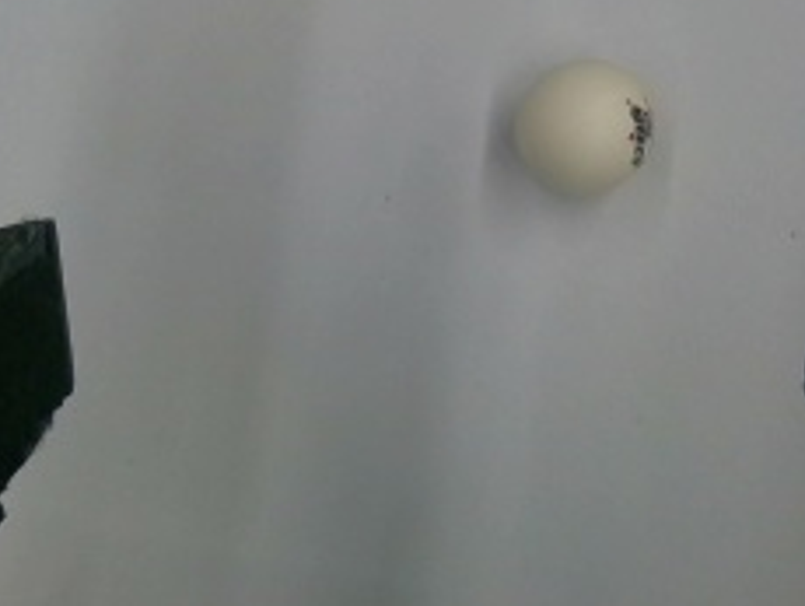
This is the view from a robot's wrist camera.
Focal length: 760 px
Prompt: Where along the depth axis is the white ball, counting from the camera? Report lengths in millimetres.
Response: About 211 mm.

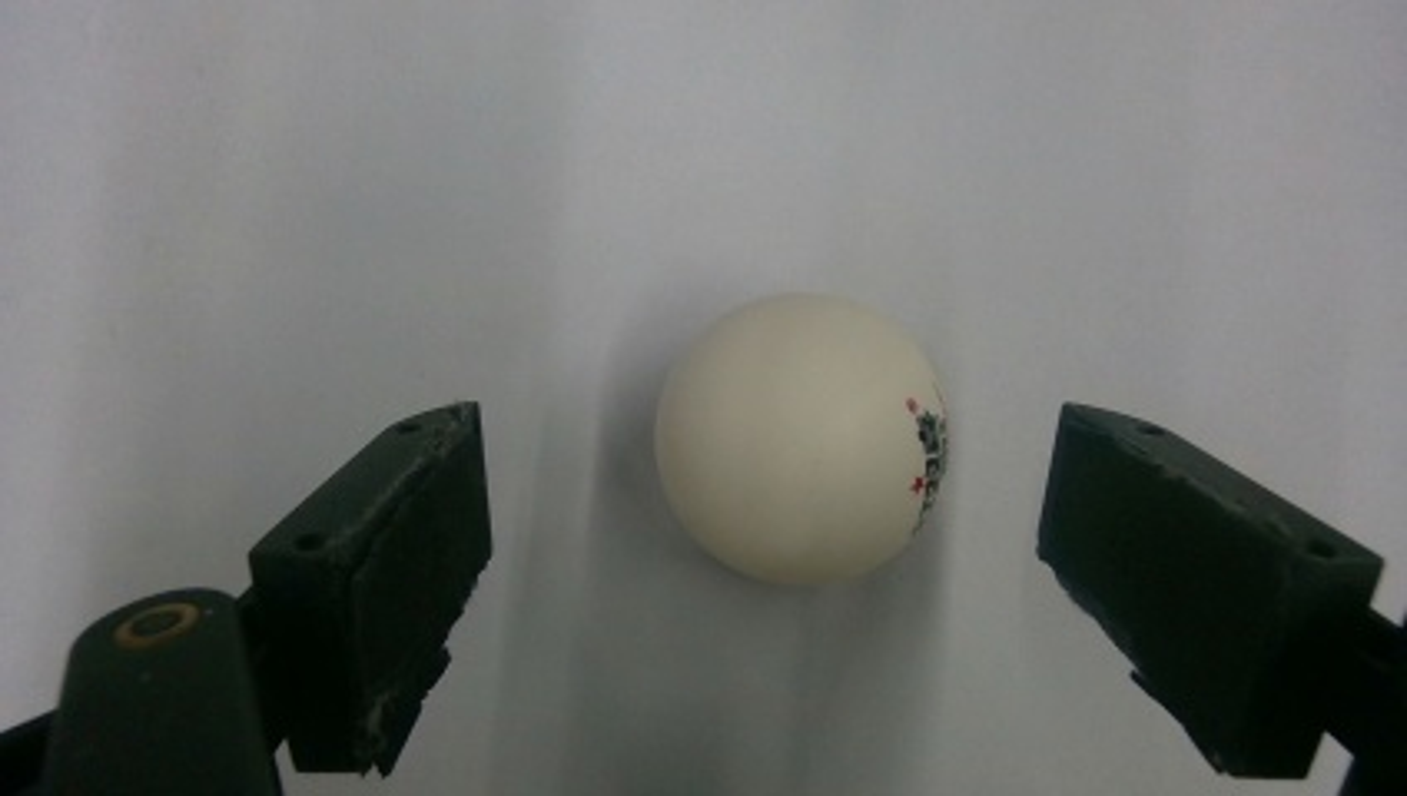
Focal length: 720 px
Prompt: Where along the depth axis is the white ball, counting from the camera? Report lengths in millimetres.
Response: About 85 mm.

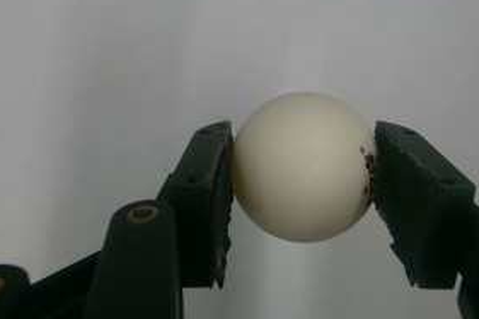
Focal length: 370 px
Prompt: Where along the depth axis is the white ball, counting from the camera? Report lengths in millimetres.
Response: About 79 mm.

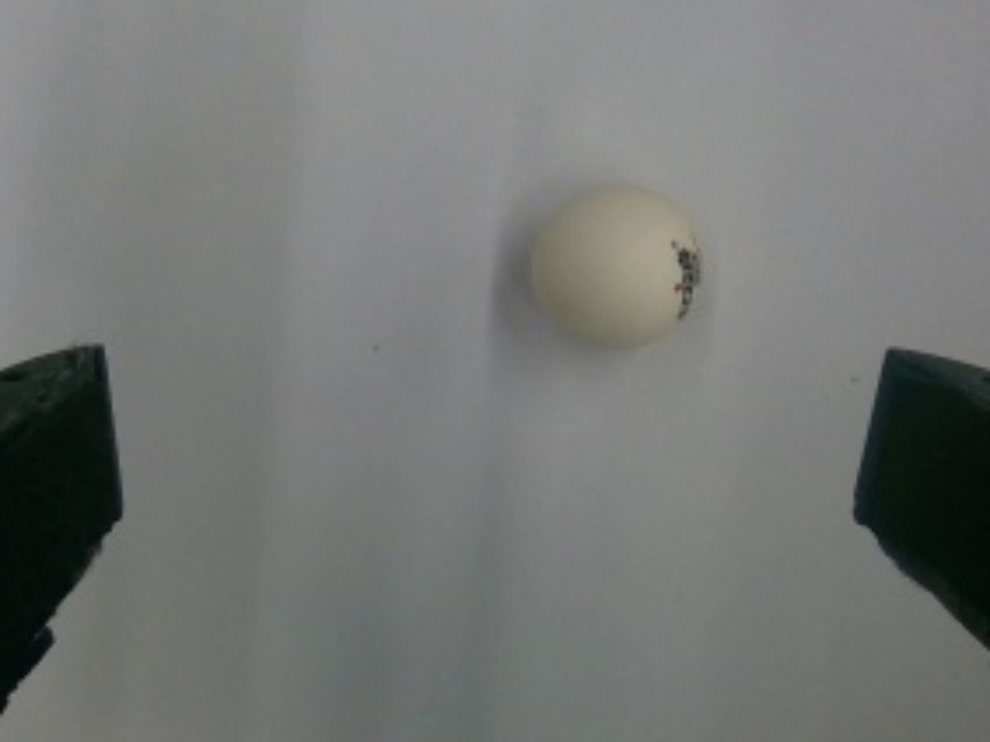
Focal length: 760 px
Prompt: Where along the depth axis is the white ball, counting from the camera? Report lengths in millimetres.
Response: About 169 mm.

